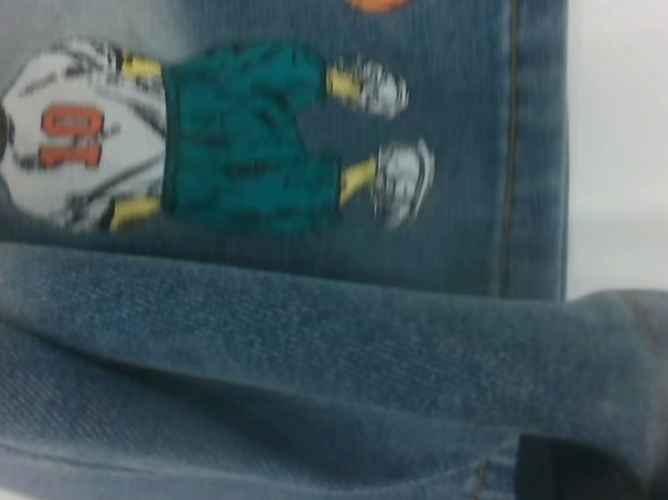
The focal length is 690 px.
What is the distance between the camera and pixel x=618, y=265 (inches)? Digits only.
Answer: 9.1
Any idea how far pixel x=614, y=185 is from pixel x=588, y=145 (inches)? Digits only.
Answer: 0.6
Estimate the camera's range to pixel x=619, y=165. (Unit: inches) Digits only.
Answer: 9.2
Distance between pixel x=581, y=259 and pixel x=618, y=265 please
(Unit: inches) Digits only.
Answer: 0.4
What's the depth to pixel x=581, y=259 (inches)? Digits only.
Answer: 9.1
